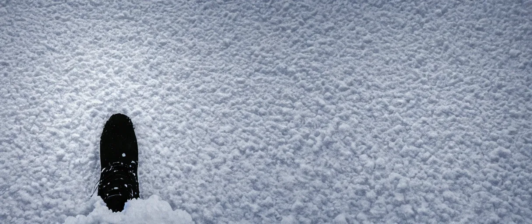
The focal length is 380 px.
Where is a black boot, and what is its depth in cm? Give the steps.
Pixel: (118, 162)
Endpoints: (117, 211), (119, 114)
Apparent size = sqrt((119 - 117)^2 + (211 - 114)^2) = 97 px
Actual size: about 25.0 cm
Depth = focal length * actual size / apparent size = 380 * 25.0 / 97 = 97.9 cm
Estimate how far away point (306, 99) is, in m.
1.06
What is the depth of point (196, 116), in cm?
104.2
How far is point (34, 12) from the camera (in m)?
1.17
